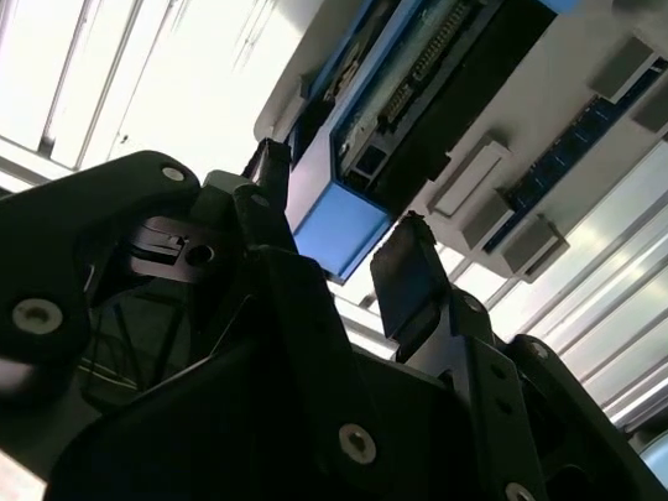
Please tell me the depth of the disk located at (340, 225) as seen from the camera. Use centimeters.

14.4

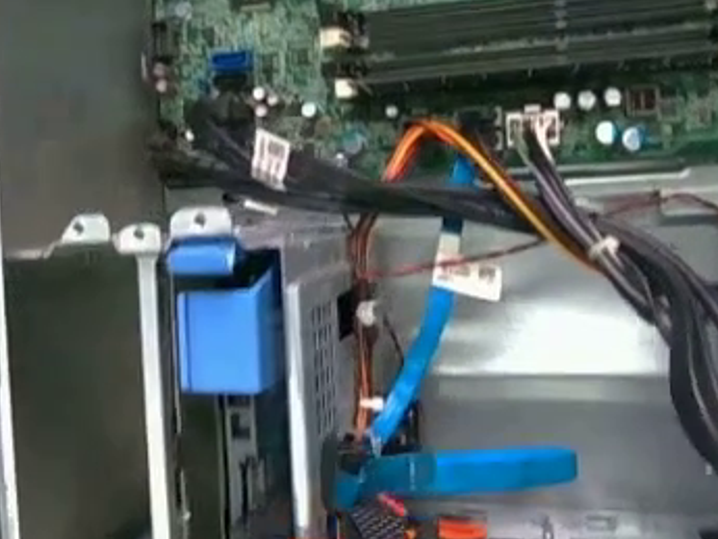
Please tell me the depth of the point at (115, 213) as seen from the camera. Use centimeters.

31.4

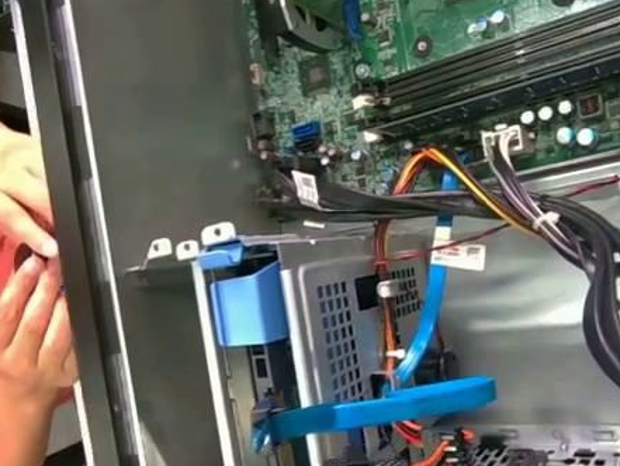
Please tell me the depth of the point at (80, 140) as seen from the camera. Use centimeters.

24.7

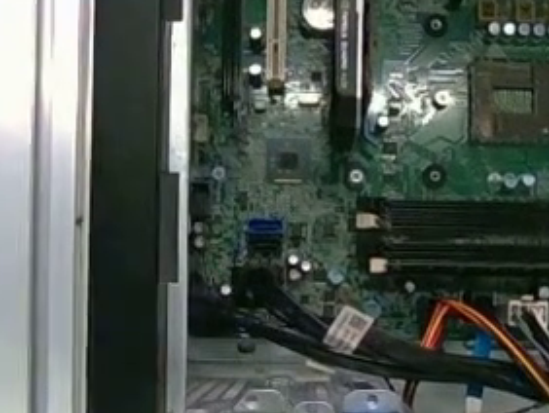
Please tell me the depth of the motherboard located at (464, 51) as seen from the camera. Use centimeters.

38.5

